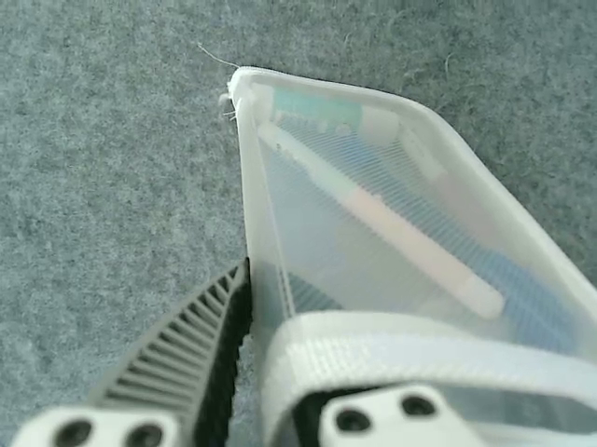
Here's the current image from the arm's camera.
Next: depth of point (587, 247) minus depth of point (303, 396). 21.0 cm.
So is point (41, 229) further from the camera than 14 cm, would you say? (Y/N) Y.
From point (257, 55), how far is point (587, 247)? 25.5 cm.
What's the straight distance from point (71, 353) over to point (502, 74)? 32.8 cm.
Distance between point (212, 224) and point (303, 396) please 19.3 cm.
